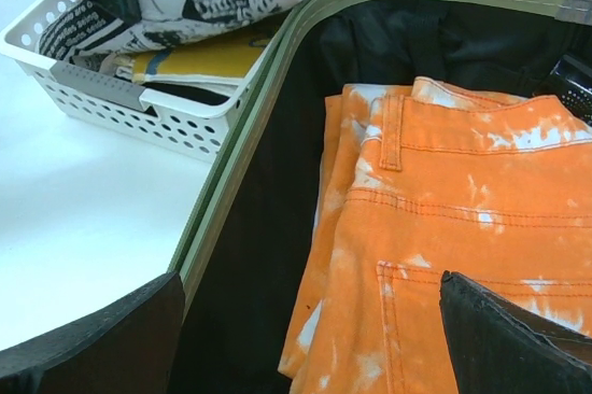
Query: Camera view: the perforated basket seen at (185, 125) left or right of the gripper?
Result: left
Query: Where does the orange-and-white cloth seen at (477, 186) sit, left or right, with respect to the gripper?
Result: right
